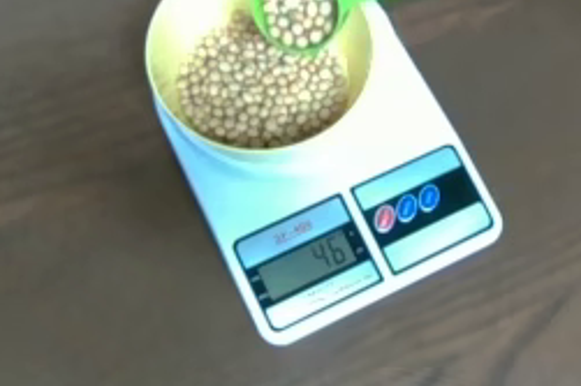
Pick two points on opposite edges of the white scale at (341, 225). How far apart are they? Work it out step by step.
Actual size ≈ 15.1 cm
Opposite edges: (213, 233), (444, 116)
Size in the image = √((444 - 213)² + (233 - 116)²) = 259 px
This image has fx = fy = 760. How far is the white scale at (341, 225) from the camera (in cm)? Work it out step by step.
Distance = focal length × actual size / size in the image = 760 × 15.1 / 259 = 44.3 cm
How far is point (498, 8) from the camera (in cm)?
50.1
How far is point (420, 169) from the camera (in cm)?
43.4
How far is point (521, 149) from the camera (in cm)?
46.5
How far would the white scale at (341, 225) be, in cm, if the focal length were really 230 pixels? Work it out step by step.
Distance = focal length × actual size / size in the image = 230 × 15.1 / 259 = 13.4 cm
